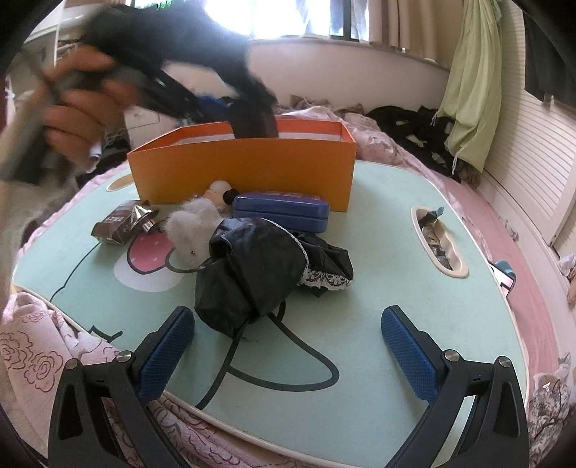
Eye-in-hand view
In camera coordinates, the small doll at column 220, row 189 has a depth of 17.9 centimetres.
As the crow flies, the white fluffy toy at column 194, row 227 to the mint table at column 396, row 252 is 14.6 centimetres.
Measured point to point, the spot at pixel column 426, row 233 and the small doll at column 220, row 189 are 19.2 centimetres apart.
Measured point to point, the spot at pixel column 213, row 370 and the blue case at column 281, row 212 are 10.1 centimetres apart.
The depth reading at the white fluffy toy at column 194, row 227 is 12.5 centimetres.
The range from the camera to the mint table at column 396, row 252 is 16.0 centimetres.
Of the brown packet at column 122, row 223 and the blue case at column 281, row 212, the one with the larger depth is the brown packet.
